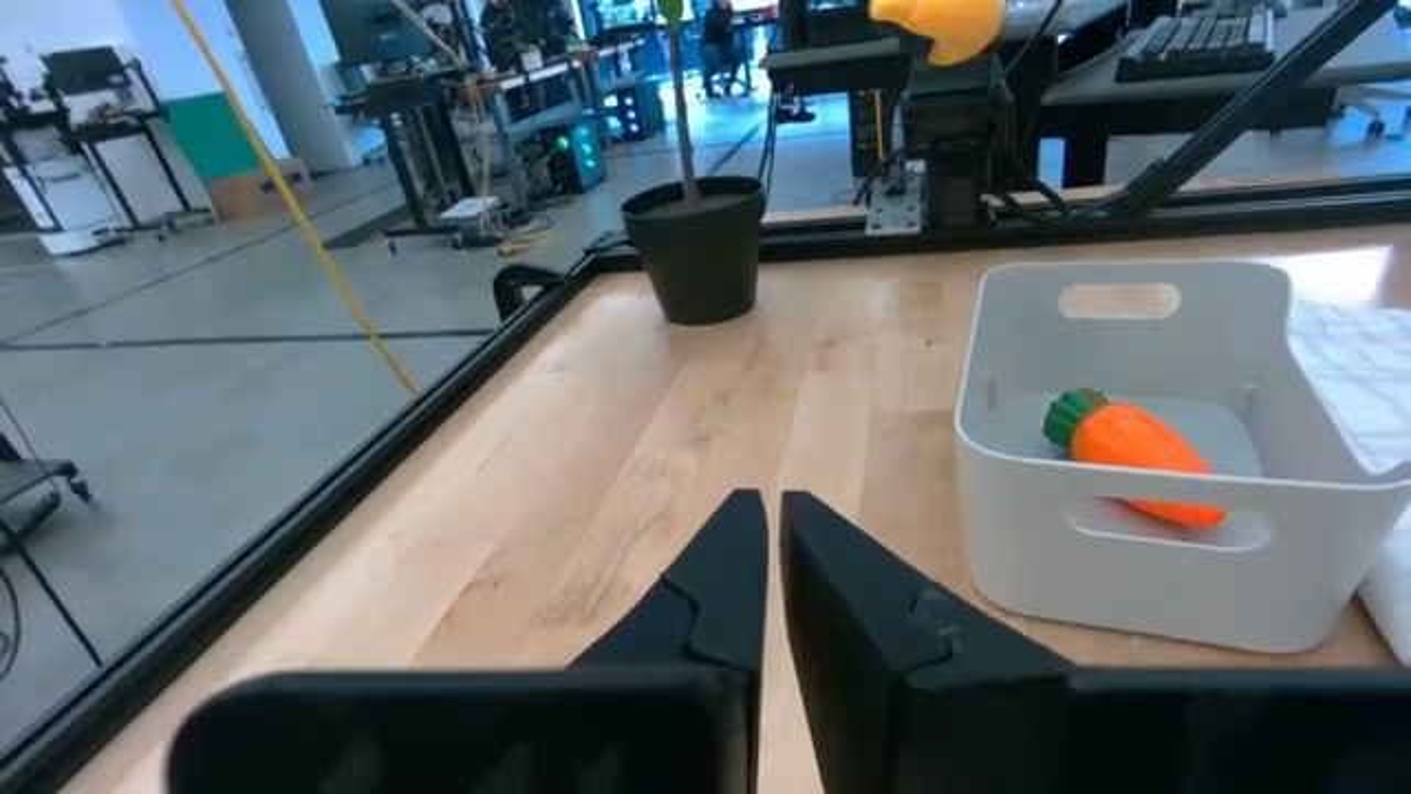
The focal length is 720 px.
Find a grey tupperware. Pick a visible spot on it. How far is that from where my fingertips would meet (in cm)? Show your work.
Where the fingertips would meet: at (777, 528), depth ≈ 11.0 cm
Grey tupperware: at (1246, 585), depth ≈ 24.2 cm
Forward = object depth - fingertip depth = 24.2 - 11.0 = 13.2 cm
Right of the fingertips ≈ 17.3 cm
Down from the fingertips ≈ 4.3 cm
Distance = √(forward² + right² + down²) = √(13.2² + 17.3² + 4.3²) = 22.2 cm
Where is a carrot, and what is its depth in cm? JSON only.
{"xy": [1105, 431], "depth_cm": 32.3}
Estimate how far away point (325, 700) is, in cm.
3.5
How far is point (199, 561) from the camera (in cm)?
183.7
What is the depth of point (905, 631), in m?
0.064
